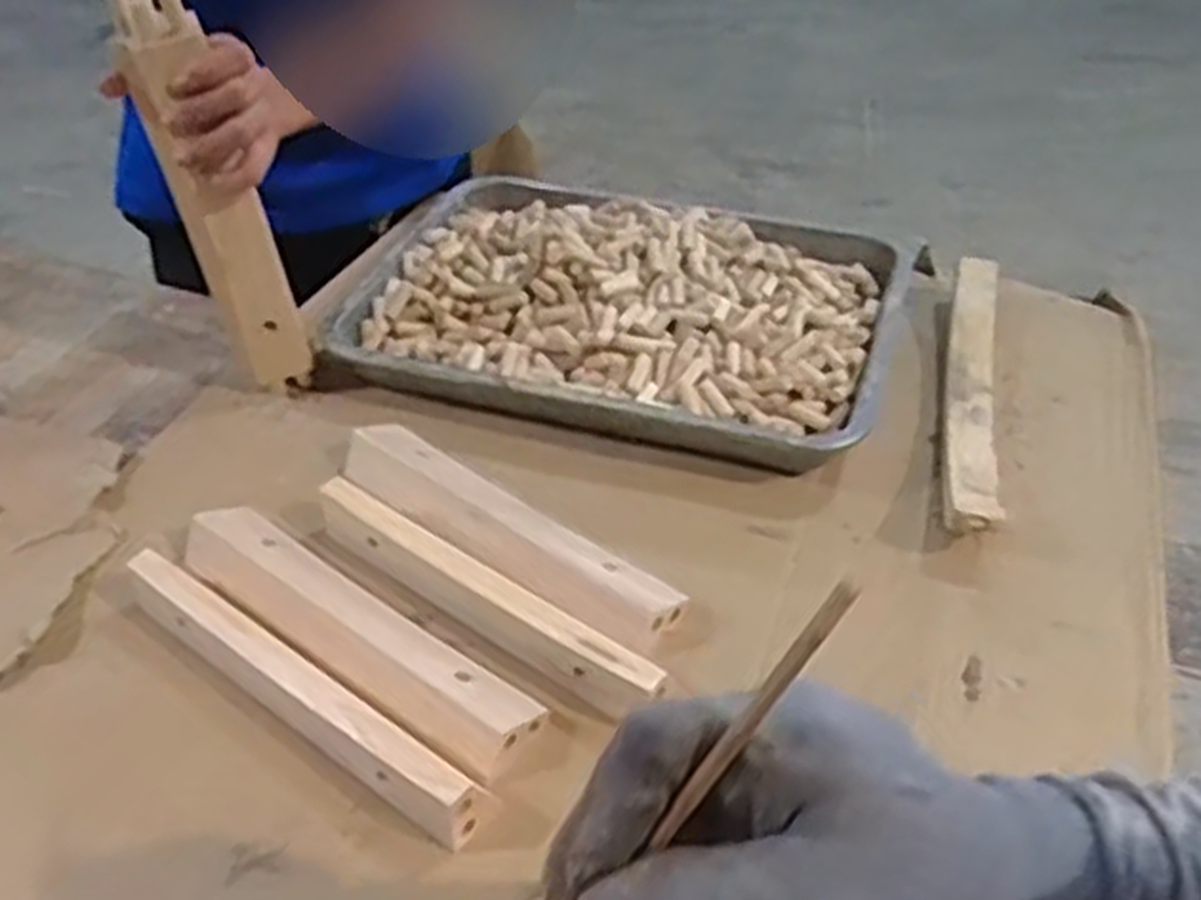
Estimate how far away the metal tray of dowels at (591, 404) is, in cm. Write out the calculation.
Endpoints: (355, 289), (882, 401)
Physical span: about 41.3 cm
Span in the image = sqrt((882 - 355)^2 + (401 - 289)^2) = 539 px
Focal length: about 1130 px
Distance from the camera = focal length * physical span / span in the image = 1130 * 41.3 / 539 = 86.6 cm
